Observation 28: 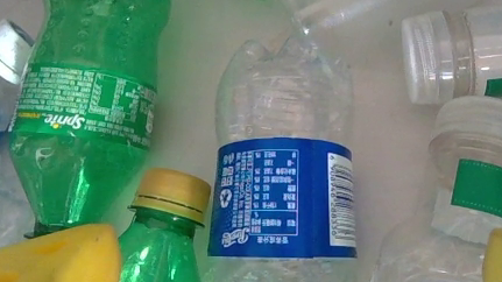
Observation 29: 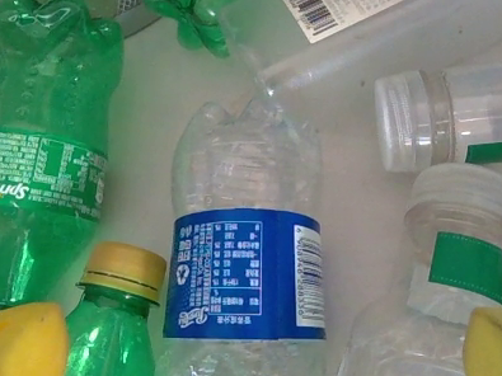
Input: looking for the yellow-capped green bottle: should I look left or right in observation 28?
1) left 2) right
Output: 1) left
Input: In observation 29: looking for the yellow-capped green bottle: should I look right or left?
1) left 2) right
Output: 1) left
